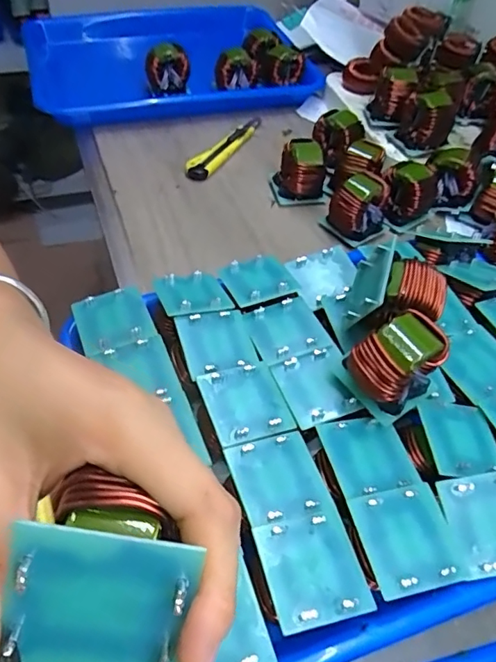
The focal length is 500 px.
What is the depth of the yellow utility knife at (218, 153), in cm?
53.0
